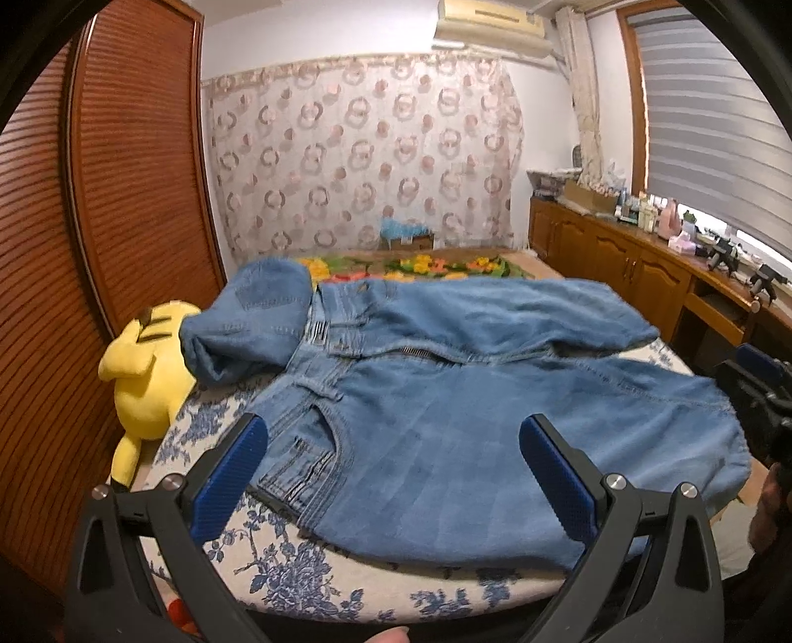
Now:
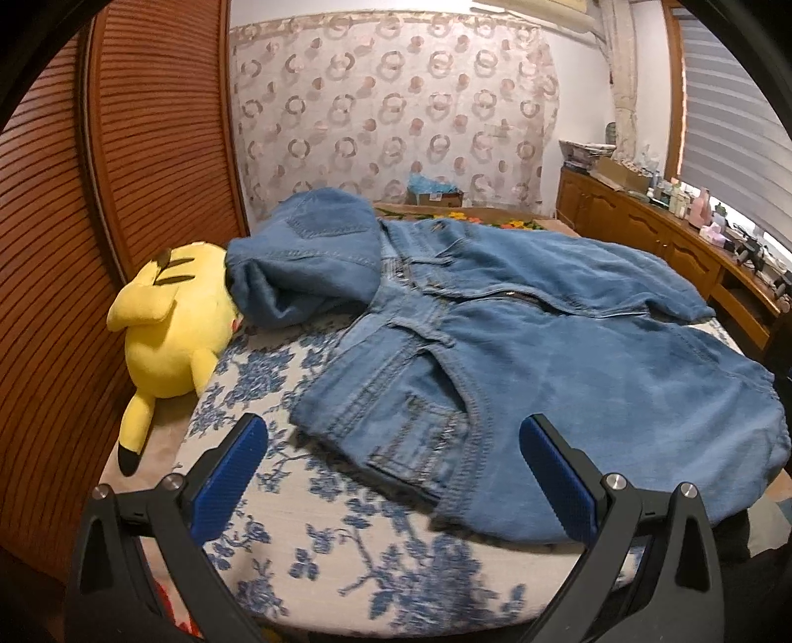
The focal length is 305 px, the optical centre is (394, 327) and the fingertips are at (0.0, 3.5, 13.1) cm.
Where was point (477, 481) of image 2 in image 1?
[330, 504]
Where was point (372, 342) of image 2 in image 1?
[278, 398]
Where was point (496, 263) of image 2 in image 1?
[402, 321]
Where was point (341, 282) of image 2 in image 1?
[260, 350]
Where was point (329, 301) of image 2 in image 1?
[255, 365]
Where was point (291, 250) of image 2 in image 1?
[227, 324]
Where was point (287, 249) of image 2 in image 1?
[225, 323]
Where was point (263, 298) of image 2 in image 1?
[204, 365]
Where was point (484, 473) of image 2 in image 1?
[337, 499]
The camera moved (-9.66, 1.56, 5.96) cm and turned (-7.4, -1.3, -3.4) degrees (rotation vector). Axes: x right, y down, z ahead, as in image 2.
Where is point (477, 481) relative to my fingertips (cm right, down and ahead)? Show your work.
Same point in image 1: (330, 504)
Lens distortion: too large to triangulate
Estimated depth: about 15.2 cm
Right of the camera: about 4.7 cm
Down from the camera: about 8.7 cm
From the fingertips = (right, down, depth) - fingertips = (4.7, 8.7, 15.2) - (0.0, 3.5, 13.1) = (4.7, 5.2, 2.1) cm
Would closing now pinch that exact spot? no
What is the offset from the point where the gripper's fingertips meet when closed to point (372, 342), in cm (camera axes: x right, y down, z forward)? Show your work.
Same point in image 1: (278, 398)
Lens distortion: too large to triangulate
Estimated depth: about 23.5 cm
Right of the camera = (x - centre x) * depth / focal length = (372 - 394) * 23.5 / 305 = -1.7 cm
Down from the camera = (y - centre y) * depth / focal length = (342 - 327) * 23.5 / 305 = 1.2 cm
From the fingertips = (right, down, depth) - fingertips = (-1.7, 1.2, 23.5) - (0.0, 3.5, 13.1) = (-1.7, -2.3, 10.4) cm
Would closing now pinch that exact spot? no
